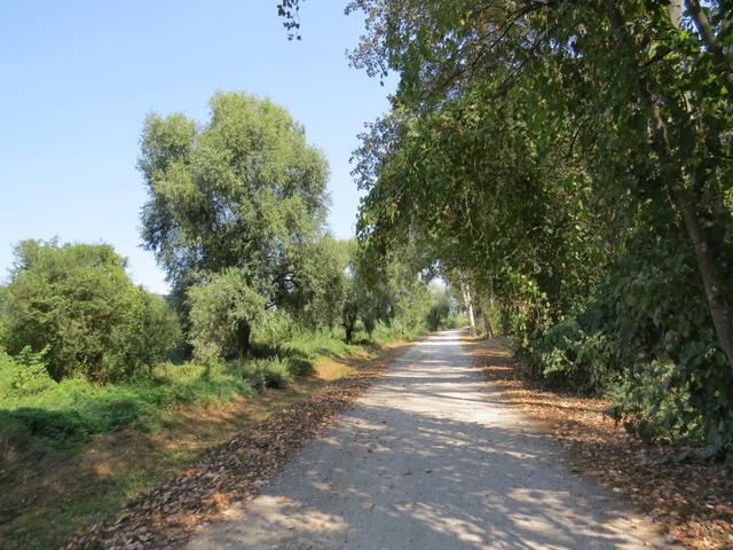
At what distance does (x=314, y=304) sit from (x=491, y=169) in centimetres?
1695

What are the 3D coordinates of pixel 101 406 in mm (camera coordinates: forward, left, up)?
(11391, 5730, -2834)

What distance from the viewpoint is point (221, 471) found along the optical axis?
293 inches

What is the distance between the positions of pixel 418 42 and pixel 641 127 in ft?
6.94

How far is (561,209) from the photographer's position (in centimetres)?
652

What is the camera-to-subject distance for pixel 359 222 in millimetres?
6047

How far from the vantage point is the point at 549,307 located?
538 inches

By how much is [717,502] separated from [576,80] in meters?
4.16

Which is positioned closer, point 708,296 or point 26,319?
point 708,296

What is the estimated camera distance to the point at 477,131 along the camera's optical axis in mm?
5457

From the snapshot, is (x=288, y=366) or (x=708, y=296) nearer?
(x=708, y=296)

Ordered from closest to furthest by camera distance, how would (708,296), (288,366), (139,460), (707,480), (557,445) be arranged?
(708,296), (707,480), (557,445), (139,460), (288,366)

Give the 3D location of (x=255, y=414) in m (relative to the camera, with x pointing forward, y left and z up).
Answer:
(14.70, 3.08, -3.88)

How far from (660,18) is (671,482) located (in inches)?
176

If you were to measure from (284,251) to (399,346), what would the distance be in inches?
1055

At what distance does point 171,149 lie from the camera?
79.5 feet

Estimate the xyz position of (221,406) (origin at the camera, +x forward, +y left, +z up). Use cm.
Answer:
(1500, 412, -373)

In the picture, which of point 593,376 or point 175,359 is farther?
point 175,359

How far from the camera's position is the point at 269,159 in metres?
21.8

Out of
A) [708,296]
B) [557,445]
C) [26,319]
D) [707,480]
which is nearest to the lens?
[708,296]

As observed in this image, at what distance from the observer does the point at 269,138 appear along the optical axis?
22156mm

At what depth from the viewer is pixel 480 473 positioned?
6.46m

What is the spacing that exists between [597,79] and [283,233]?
17259 mm
